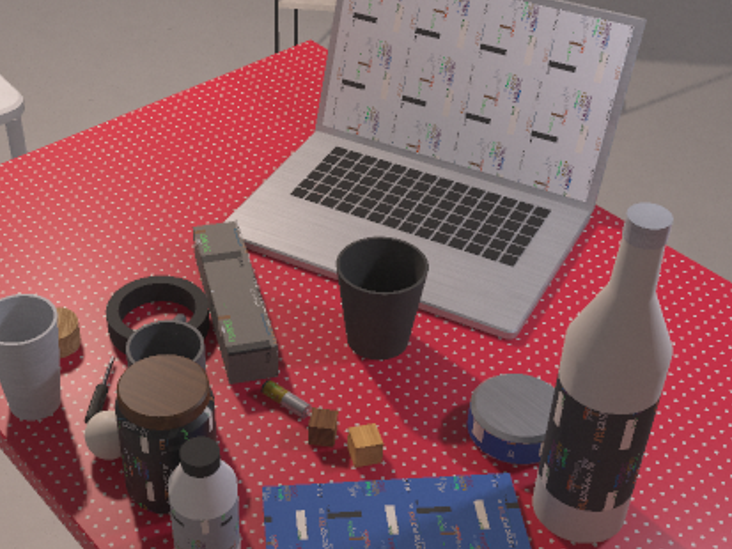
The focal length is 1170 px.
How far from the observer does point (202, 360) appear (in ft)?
3.275

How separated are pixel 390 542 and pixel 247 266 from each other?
34.3 cm

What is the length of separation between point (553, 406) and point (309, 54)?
31.70 inches

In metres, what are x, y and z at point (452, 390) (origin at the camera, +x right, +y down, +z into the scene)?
(0.080, 0.108, 1.096)

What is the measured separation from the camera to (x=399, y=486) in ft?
3.242

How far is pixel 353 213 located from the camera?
128.4cm

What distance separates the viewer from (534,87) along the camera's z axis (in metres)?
1.288

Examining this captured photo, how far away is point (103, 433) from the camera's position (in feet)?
3.226

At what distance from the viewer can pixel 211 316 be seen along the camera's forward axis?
1153 millimetres

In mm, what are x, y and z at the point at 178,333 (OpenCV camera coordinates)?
(-166, 53, 1028)

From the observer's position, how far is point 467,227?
127.1 cm

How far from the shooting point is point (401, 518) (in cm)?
96.2

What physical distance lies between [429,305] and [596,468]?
31.0 cm

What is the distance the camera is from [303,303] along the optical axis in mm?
1184

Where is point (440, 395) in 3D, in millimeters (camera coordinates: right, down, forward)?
(68, 112, 1090)
